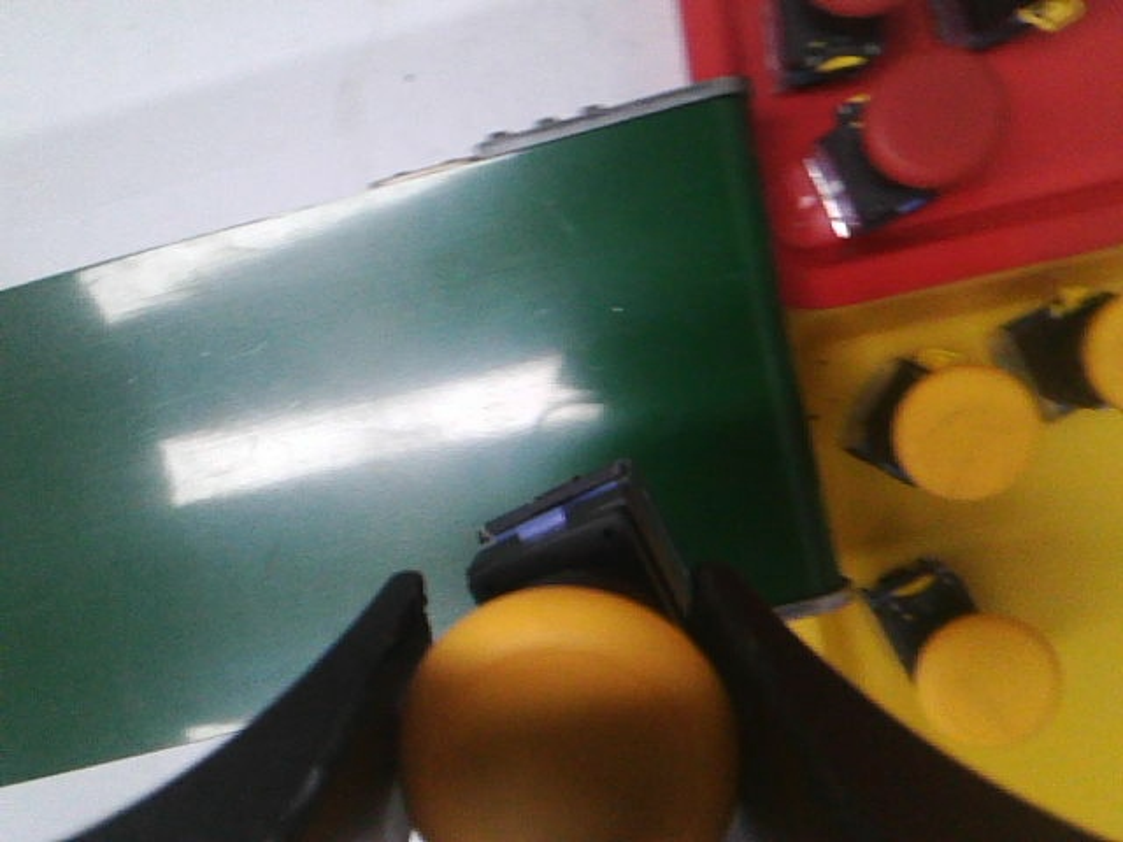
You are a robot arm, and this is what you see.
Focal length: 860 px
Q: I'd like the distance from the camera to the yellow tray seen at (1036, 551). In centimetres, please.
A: 31.0 cm
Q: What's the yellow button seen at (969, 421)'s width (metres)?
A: 0.038 m
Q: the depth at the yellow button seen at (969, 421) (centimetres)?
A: 23.8 cm
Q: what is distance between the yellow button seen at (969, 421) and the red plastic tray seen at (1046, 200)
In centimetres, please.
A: 10.7 cm
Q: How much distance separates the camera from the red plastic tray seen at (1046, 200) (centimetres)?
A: 29.5 cm
